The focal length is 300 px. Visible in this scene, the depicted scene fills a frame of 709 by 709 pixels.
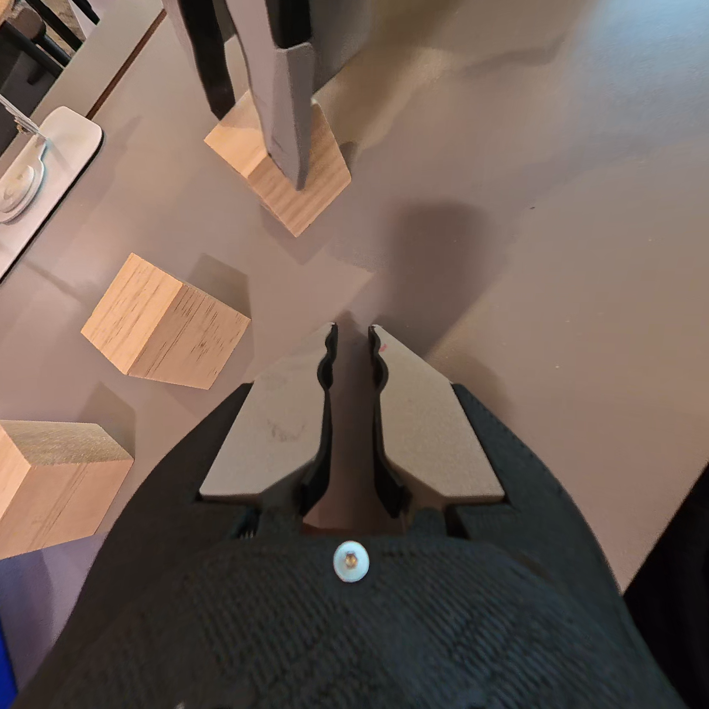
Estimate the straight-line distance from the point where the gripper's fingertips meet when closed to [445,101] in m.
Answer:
0.151

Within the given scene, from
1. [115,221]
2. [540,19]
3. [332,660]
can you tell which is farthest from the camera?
[115,221]

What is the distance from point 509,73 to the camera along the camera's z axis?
169mm

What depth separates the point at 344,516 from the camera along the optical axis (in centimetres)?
13.8

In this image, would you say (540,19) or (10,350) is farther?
(10,350)

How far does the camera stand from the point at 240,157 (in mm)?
151

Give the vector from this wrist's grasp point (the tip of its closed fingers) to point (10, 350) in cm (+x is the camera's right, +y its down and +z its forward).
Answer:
(-31.8, 1.1, 12.3)

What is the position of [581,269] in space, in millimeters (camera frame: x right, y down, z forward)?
(100, -37, 131)

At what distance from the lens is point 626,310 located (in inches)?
4.76

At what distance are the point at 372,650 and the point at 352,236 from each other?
17.6cm

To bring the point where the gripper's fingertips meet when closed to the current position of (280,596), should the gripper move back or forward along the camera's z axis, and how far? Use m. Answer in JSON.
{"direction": "back", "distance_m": 0.107}

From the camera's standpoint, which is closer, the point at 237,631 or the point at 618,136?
the point at 237,631

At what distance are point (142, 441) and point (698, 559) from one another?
0.267 m

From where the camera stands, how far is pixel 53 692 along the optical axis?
0.040 meters

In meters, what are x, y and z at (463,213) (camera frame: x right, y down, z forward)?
(0.058, -0.074, 0.157)

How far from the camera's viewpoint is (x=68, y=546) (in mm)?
190

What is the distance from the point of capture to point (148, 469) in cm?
18.5

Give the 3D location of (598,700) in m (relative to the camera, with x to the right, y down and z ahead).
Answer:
(0.031, 0.043, 0.037)

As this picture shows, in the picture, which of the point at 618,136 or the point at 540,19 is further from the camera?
the point at 540,19

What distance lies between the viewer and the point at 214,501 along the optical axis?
2.48 inches

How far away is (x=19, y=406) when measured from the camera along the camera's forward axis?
0.816ft

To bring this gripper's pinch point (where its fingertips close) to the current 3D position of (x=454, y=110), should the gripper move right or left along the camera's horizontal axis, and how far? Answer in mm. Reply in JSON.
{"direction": "right", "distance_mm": 59}

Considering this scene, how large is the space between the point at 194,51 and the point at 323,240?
100mm

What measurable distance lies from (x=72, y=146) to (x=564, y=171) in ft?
1.587

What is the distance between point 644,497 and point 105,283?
365 mm

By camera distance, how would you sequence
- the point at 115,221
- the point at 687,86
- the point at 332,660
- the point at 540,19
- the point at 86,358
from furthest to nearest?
the point at 115,221
the point at 86,358
the point at 540,19
the point at 687,86
the point at 332,660

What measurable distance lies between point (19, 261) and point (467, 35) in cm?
45.8
